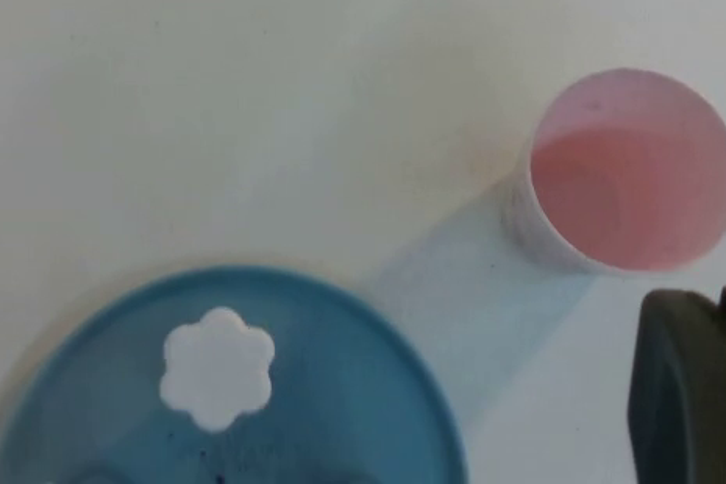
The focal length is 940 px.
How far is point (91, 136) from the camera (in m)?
0.433
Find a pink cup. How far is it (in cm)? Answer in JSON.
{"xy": [634, 174], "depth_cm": 41.0}
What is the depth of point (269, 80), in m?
0.442
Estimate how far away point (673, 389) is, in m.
0.094
